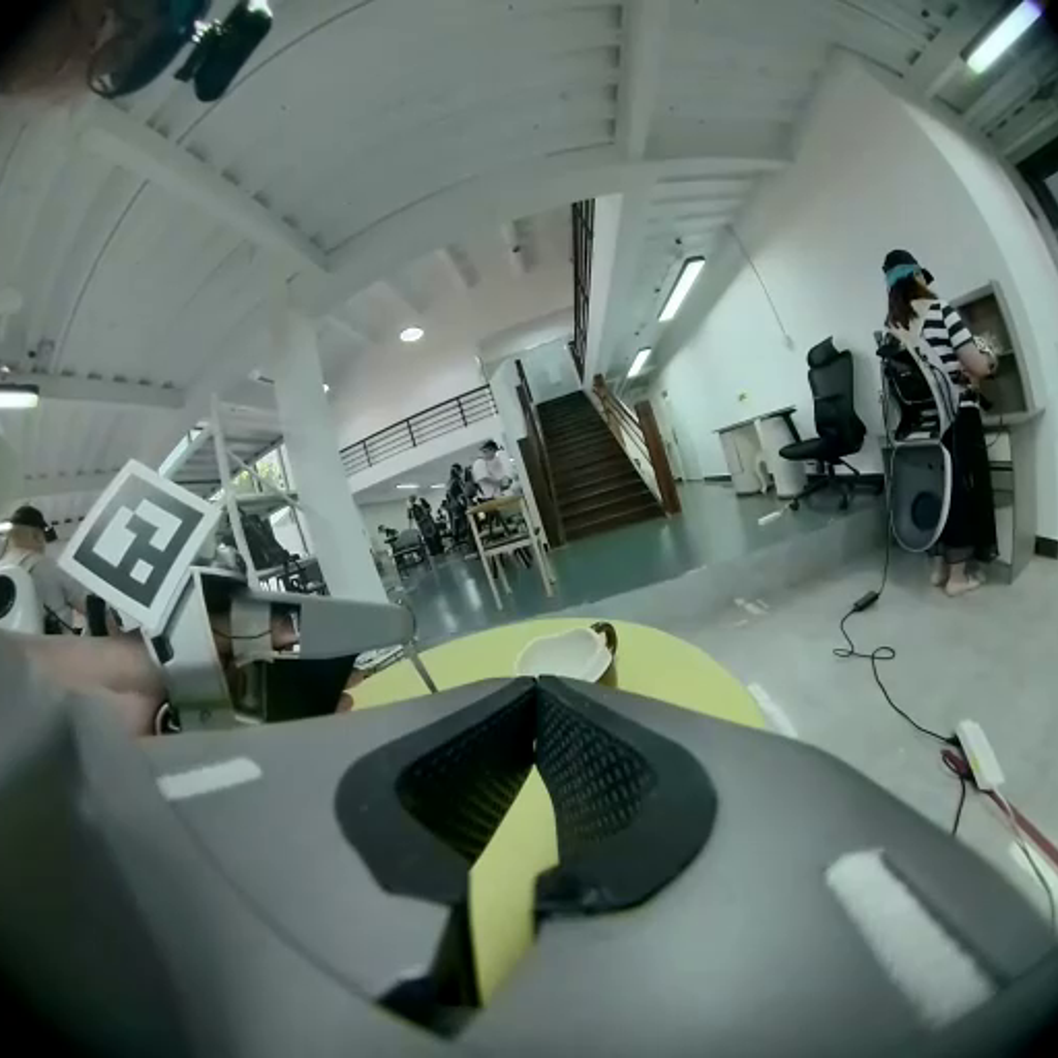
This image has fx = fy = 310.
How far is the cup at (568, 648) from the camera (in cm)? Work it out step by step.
Real size: about 8.3 cm
Edge pixels: (529, 644), (614, 653)
Apparent size = sqrt((614 - 529)^2 + (653 - 644)^2) = 85 px
Distance = focal length * real size / apparent size = 310 * 8.3 / 85 = 30.3 cm
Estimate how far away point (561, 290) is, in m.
5.77
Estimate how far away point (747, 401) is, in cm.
273.6
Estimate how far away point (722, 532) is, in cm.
196.7
